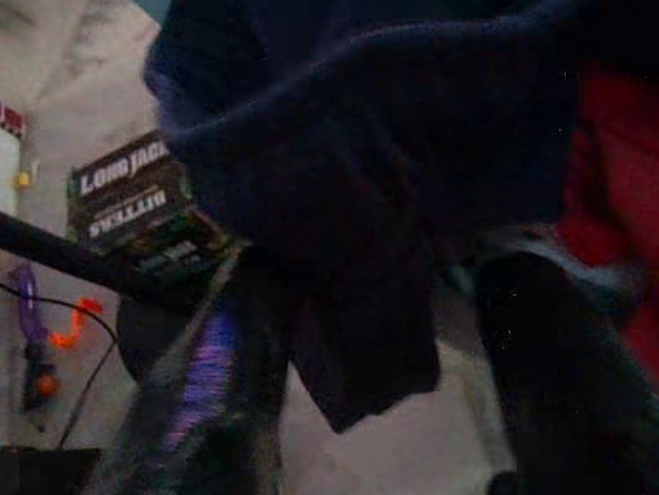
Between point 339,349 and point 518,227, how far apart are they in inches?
1.74

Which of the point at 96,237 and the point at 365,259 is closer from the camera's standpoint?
the point at 365,259

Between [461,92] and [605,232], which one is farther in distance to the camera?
[605,232]

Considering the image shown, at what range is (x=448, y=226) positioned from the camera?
0.323 feet

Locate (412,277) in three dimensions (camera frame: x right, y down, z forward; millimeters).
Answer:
(15, 6, 94)

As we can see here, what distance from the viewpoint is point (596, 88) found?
0.324 feet

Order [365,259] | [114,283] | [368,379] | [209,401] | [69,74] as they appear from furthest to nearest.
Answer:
[69,74]
[114,283]
[368,379]
[365,259]
[209,401]

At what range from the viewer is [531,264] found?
0.091m

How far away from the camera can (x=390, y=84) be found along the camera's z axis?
0.070 meters

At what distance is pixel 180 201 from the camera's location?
75.7 cm

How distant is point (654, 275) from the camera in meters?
0.106

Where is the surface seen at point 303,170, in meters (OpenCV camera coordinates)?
(-0.003, -0.010, 0.071)

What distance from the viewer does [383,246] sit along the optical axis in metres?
0.087

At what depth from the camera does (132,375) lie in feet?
2.766

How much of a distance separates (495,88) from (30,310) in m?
1.062

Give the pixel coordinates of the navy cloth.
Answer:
(429,156)

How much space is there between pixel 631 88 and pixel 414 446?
0.654 metres

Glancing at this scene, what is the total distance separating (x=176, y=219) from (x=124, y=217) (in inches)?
3.36
